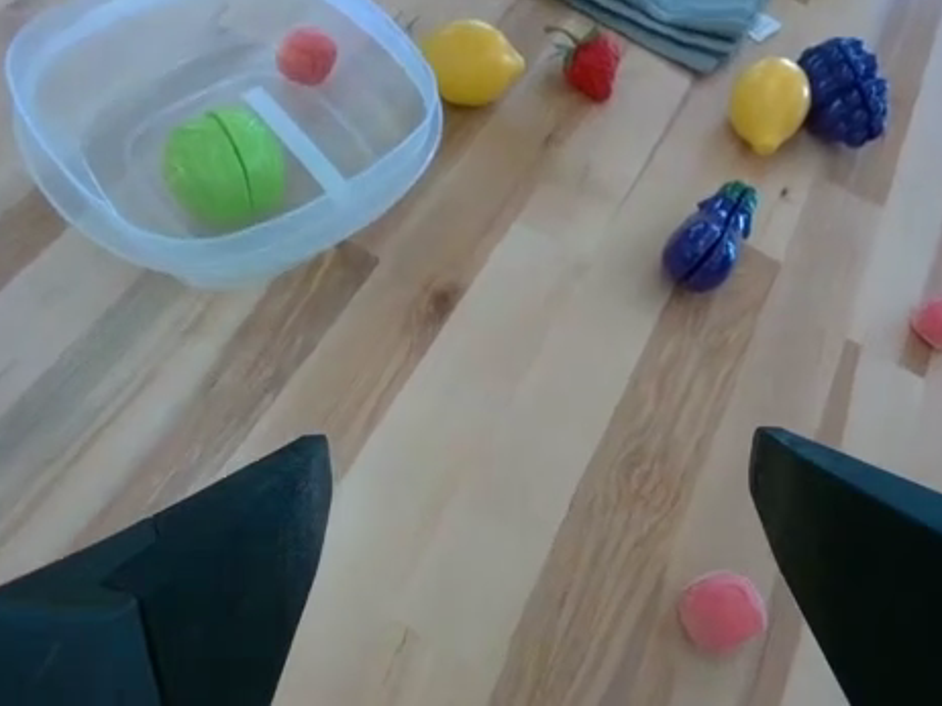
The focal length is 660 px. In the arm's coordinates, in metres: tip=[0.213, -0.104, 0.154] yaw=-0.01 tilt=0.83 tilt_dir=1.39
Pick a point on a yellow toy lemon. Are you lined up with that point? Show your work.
Yellow toy lemon: at (771, 98)
Spot straight below the gripper: (426, 587)
Gap right in the image ~ 0.177 m
Gap up in the image ~ 0.254 m
Image right, in the arm's axes = (cos(yaw), sin(yaw)) = (cos(-0.01), sin(-0.01)) = (1.000, -0.010)
Image up, in the arm's axes = (-sin(yaw), cos(yaw)) = (0.010, 1.000)
Move = gap right * image right + gap up * image up = 0.177 * (1.000, -0.010) + 0.254 * (0.010, 1.000) = (0.180, 0.252) m
Goal = tip + move = (0.213, -0.104) + (0.180, 0.252) = (0.393, 0.148) m
Distance to move = sqrt(0.180**2 + 0.252**2) = 0.310 m
Lined up (within 0.02 m)? 0.310 >= 0.02, so no
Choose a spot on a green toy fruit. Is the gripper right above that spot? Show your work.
Green toy fruit: at (223, 166)
Spot straight below the gripper: (426, 587)
Gap right in the image ~ -0.099 m
Gap up in the image ~ 0.164 m
Image right, in the arm's axes = (cos(yaw), sin(yaw)) = (cos(-0.01), sin(-0.01)) = (1.000, -0.010)
Image up, in the arm's axes = (-sin(yaw), cos(yaw)) = (0.010, 1.000)
Move = gap right * image right + gap up * image up = -0.099 * (1.000, -0.010) + 0.164 * (0.010, 1.000) = (-0.097, 0.165) m
Goal = tip + move = (0.213, -0.104) + (-0.097, 0.165) = (0.116, 0.061) m
Distance to move = sqrt((-0.097)**2 + 0.165**2) = 0.191 m
Lined up (within 0.02 m)? 0.191 >= 0.02, so no
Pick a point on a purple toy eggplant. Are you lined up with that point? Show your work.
Purple toy eggplant: at (710, 239)
Spot straight below the gripper: (426, 587)
Gap right in the image ~ 0.125 m
Gap up in the image ~ 0.155 m
Image right, in the arm's axes = (cos(yaw), sin(yaw)) = (cos(-0.01), sin(-0.01)) = (1.000, -0.010)
Image up, in the arm's axes = (-sin(yaw), cos(yaw)) = (0.010, 1.000)
Move = gap right * image right + gap up * image up = 0.125 * (1.000, -0.010) + 0.155 * (0.010, 1.000) = (0.127, 0.154) m
Goal = tip + move = (0.213, -0.104) + (0.127, 0.154) = (0.340, 0.050) m
Distance to move = sqrt(0.127**2 + 0.154**2) = 0.200 m
Lined up (within 0.02 m)? 0.200 >= 0.02, so no
